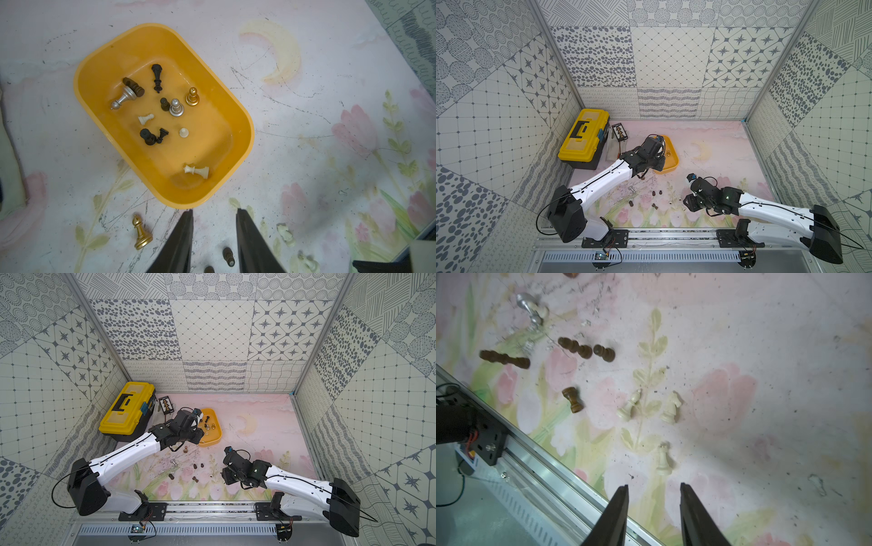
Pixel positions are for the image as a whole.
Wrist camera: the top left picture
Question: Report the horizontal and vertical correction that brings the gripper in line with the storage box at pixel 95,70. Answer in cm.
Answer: left 17.4 cm; up 6.3 cm

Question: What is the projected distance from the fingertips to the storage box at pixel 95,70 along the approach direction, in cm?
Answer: about 17.2 cm

